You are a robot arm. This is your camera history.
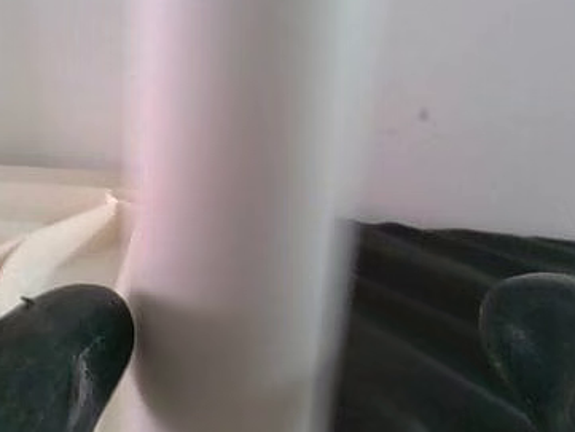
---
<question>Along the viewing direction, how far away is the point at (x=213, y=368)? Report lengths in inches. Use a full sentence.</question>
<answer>Judging by eye, the point at (x=213, y=368) is 3.8 inches from the camera.</answer>
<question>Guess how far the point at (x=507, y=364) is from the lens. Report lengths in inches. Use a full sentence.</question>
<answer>In this image, the depth of the point at (x=507, y=364) is roughly 3.6 inches.</answer>
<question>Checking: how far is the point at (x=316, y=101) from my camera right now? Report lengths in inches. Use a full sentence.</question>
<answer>The distance from the camera to the point at (x=316, y=101) is 3.7 inches.</answer>
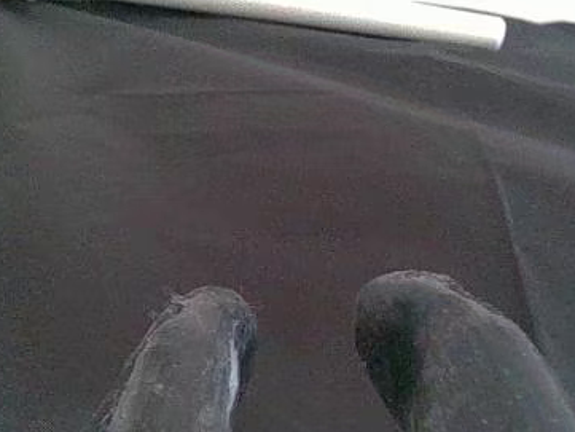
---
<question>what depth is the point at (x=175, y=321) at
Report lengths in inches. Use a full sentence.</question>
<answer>The point at (x=175, y=321) lies at roughly 3.0 inches from the camera.</answer>
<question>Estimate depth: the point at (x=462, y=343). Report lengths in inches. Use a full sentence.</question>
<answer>The distance from the camera to the point at (x=462, y=343) is 2.8 inches.</answer>
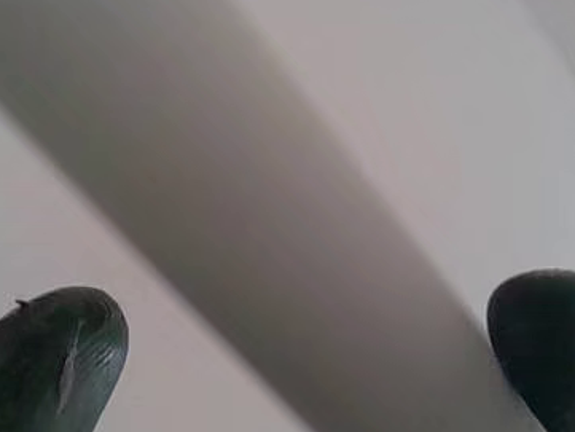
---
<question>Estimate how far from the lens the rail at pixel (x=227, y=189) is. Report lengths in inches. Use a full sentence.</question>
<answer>The rail at pixel (x=227, y=189) appears at a camera distance of 3.0 inches.</answer>
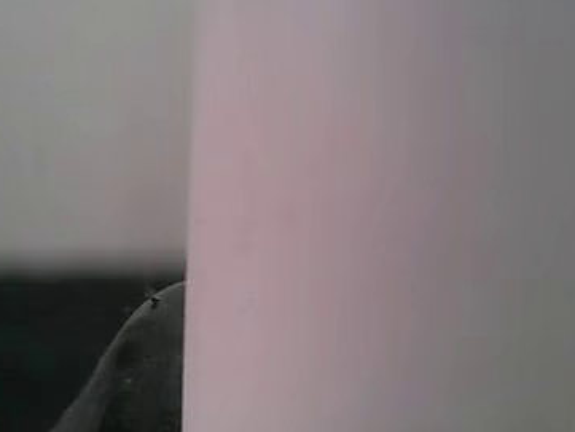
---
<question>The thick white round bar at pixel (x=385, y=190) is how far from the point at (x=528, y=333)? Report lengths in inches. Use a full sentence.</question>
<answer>The point at (x=528, y=333) and the thick white round bar at pixel (x=385, y=190) sit about 0.8 inches from each other.</answer>
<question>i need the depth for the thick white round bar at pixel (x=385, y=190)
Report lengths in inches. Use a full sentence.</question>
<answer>The camera is separated from the thick white round bar at pixel (x=385, y=190) by 2.3 inches.</answer>
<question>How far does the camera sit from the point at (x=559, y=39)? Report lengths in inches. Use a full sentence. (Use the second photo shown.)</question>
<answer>The z-distance from the camera to the point at (x=559, y=39) is 23.8 inches.</answer>
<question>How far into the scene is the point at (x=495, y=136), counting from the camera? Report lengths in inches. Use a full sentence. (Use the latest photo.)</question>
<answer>Seen from the camera, the point at (x=495, y=136) lies at a depth of 2.3 inches.</answer>
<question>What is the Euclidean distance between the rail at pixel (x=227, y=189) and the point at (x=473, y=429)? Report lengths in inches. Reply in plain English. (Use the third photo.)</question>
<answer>Straight-line distance, the rail at pixel (x=227, y=189) to the point at (x=473, y=429): 1.8 inches.</answer>
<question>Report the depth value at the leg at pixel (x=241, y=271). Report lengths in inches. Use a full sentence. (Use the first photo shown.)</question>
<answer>The leg at pixel (x=241, y=271) is at a depth of 3.7 inches.</answer>
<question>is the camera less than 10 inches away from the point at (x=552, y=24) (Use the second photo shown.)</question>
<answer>Nope</answer>
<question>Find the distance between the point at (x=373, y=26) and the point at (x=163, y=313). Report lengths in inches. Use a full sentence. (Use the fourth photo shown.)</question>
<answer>The point at (x=373, y=26) and the point at (x=163, y=313) are 1.6 inches apart.</answer>
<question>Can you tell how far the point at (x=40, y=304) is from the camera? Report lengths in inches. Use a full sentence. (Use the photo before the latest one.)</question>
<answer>The distance from the camera to the point at (x=40, y=304) is 3.1 inches.</answer>
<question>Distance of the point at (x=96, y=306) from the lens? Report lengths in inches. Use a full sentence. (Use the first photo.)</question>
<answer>Along the camera's viewing axis, the point at (x=96, y=306) is 3.3 inches out.</answer>
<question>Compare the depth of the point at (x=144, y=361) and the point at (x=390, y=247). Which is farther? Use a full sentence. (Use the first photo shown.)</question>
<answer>When the point at (x=144, y=361) and the point at (x=390, y=247) are compared by camera distance, the farther is the point at (x=390, y=247).</answer>
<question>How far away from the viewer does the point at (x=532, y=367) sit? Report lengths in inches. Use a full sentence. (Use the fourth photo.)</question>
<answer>Seen from the camera, the point at (x=532, y=367) lies at a depth of 2.6 inches.</answer>
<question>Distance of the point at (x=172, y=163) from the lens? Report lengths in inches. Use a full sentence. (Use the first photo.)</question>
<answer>The distance between the lens and the point at (x=172, y=163) is 3.7 inches.</answer>
